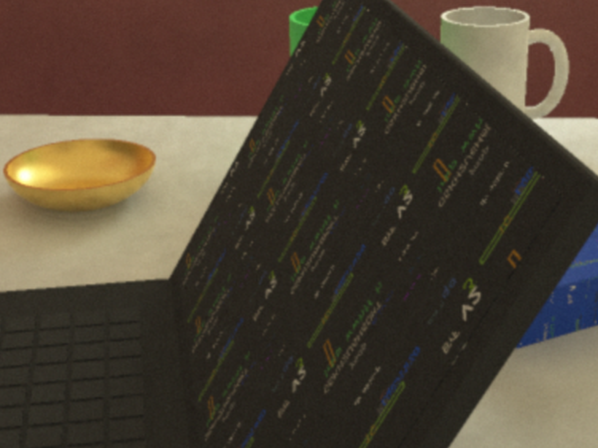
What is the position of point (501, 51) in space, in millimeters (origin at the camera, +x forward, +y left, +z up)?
(836, -151, 129)

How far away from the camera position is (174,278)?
2.128 feet

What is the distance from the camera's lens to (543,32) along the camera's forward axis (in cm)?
86.9

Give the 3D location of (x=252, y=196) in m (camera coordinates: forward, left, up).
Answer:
(0.572, 0.024, 0.014)

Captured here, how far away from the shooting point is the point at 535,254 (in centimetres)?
30.6

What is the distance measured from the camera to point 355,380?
1.222 ft

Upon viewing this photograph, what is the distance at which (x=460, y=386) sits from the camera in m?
0.313

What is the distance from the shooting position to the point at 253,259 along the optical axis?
0.526 metres

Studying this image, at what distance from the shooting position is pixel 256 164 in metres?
0.589

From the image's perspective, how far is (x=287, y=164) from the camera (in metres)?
0.540
